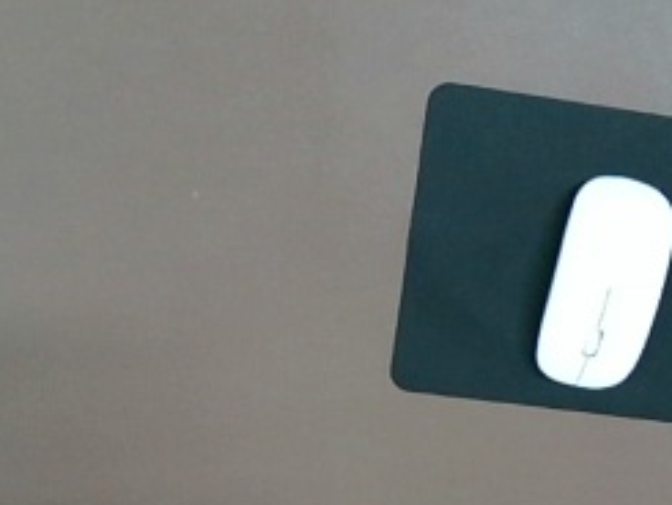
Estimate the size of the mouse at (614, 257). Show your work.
Actual size ≈ 11.3 cm
Edge pixels: (580, 388), (635, 178)
Size in pixels = sqrt((635 - 580)^2 + (388 - 178)^2) = 217 px
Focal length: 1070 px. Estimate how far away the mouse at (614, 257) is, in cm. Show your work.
Distance from the camera = focal length * actual size / size in pixels = 1070 * 11.3 / 217 = 55.7 cm
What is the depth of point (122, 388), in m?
0.56
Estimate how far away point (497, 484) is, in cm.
59.5
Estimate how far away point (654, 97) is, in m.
0.55
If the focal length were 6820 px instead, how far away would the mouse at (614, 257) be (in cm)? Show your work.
Distance from the camera = focal length * actual size / size in pixels = 6820 * 11.3 / 217 = 355.1 cm
